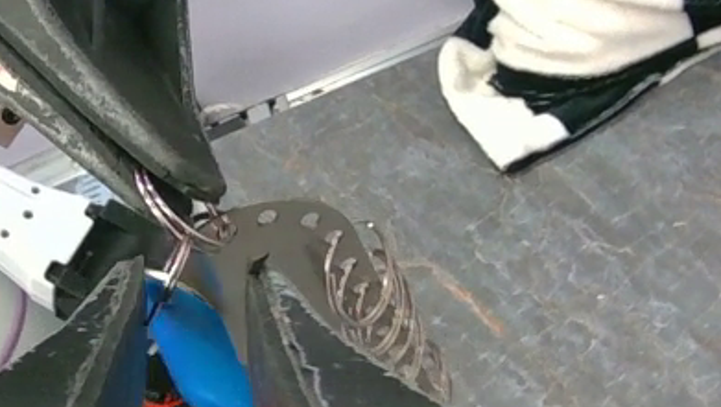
Not the pixel distance, the real one: how far is the surface at [107, 67] from the surface at [471, 35]?
=> 554 millimeters
I need to know which is nearer the camera, the surface at [59, 275] or the surface at [471, 35].
=> the surface at [59, 275]
Which of the surface at [624, 304] and the surface at [227, 236] is at the greater distance from the camera?
=> the surface at [624, 304]
Give the depth of the surface at [107, 67] relative to the camera.
=> 147 millimeters
How far is the surface at [93, 382] from where the picture was taken?
=> 84 millimeters
Report the depth value at the surface at [364, 150].
=> 668 millimeters
